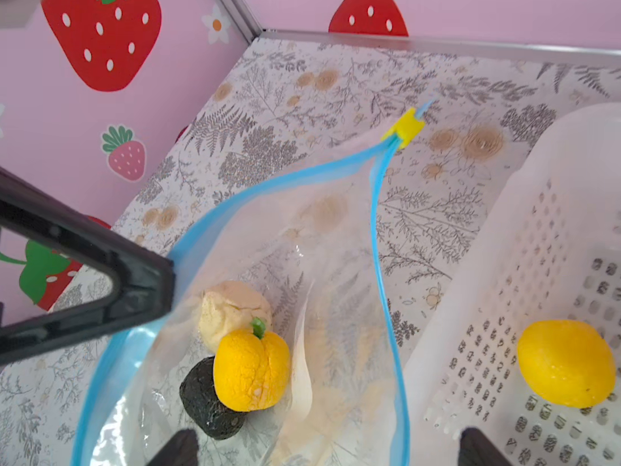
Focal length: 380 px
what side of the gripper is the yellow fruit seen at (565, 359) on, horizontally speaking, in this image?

right

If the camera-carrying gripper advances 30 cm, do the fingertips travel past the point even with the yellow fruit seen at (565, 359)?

yes

